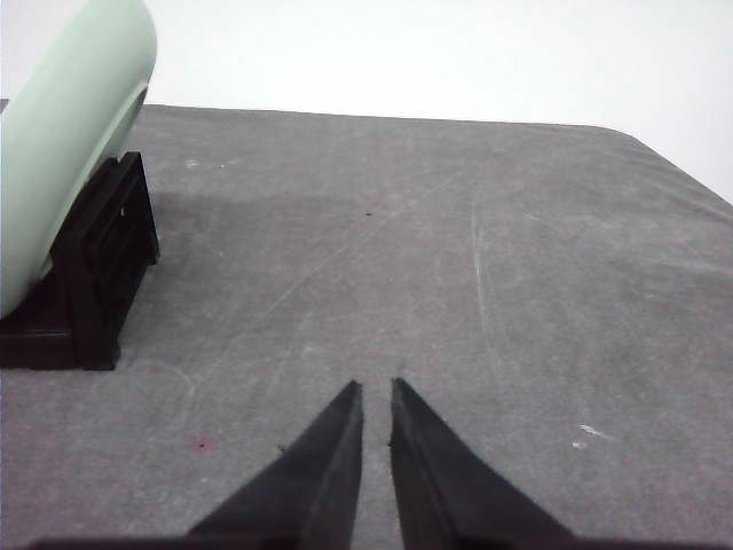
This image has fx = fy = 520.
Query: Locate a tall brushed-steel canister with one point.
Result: Can't see any tall brushed-steel canister
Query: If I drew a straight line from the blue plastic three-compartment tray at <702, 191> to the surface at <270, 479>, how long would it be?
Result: No blue plastic three-compartment tray visible
Query: what's the real distance the surface at <447, 367> to the green plate at <63, 138>
Result: Roughly 217mm
